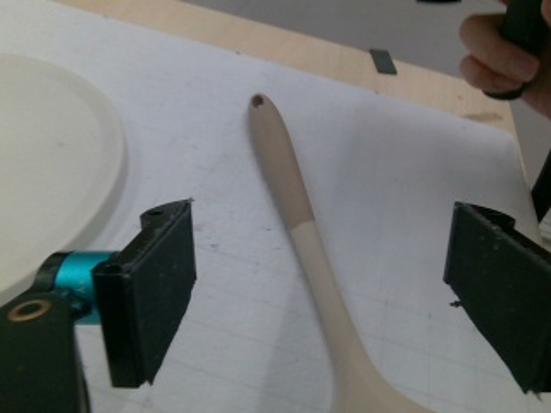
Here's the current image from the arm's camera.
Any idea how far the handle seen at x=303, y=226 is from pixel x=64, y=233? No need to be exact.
12 cm
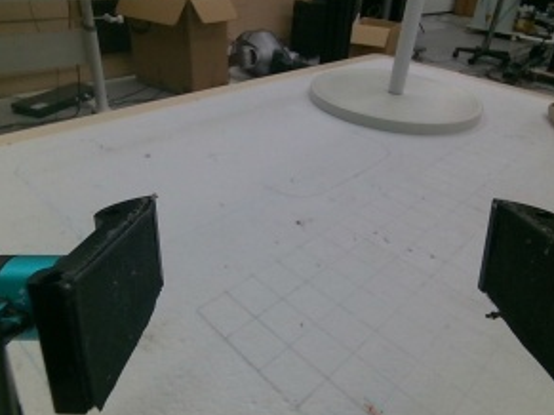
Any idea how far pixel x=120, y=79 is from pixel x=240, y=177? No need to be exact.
251 cm
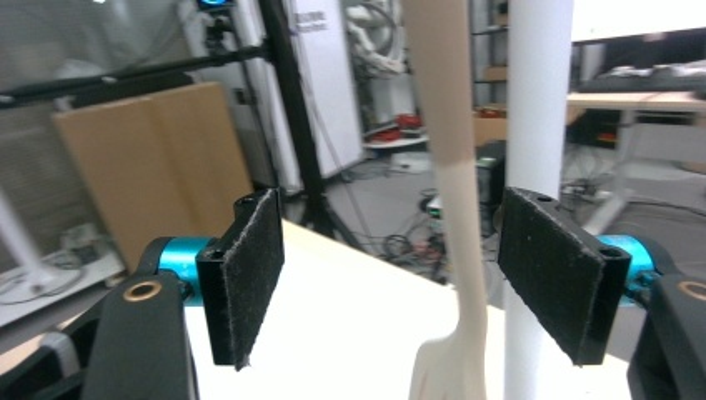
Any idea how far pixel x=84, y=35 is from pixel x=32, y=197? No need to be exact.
100 cm
